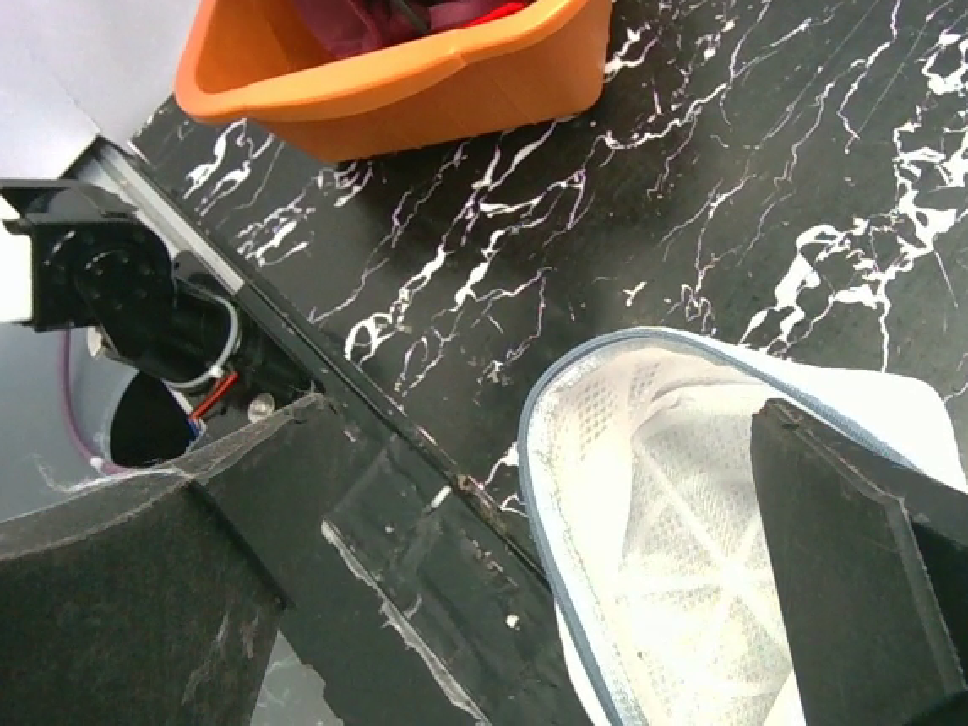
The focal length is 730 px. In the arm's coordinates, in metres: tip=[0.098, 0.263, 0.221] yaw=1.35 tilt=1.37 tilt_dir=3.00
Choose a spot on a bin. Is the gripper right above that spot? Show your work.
Bin: pixel (500, 75)
Spot straight below the gripper: (739, 564)
Offset right in the picture ≈ -0.086 m
Offset up in the picture ≈ 0.254 m
Picture right, in the arm's axes = (cos(yaw), sin(yaw)) = (cos(1.35), sin(1.35)) = (0.219, 0.976)
Picture up, in the arm's axes = (-sin(yaw), cos(yaw)) = (-0.976, 0.219)
Move = offset right × picture right + offset up × picture up = -0.086 × (0.219, 0.976) + 0.254 × (-0.976, 0.219) = (-0.267, -0.028) m
Goal = tip + move = (0.098, 0.263) + (-0.267, -0.028) = (-0.169, 0.235) m
Distance to move = √((-0.267)² + (-0.028)²) = 0.268 m
Lined up (within 0.02 m)? 0.268 ≥ 0.02, so no
